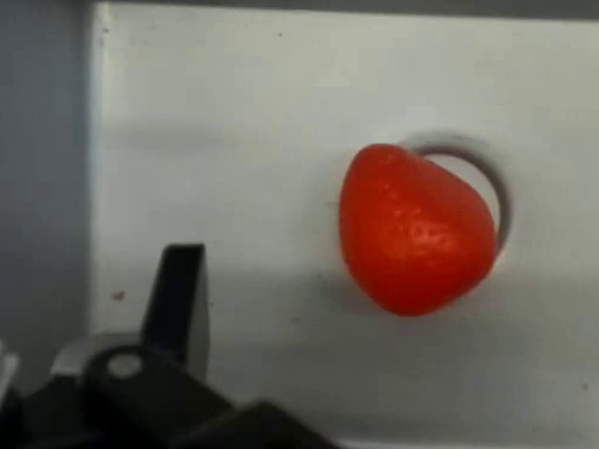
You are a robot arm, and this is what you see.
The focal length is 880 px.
1. Is it true that the strawberry-shaped red toy is anywhere but the left half of the image?
yes
2. For the longest reach from an image edge to the strawberry-shaped red toy, should the arm enter from the left or right edge?
left
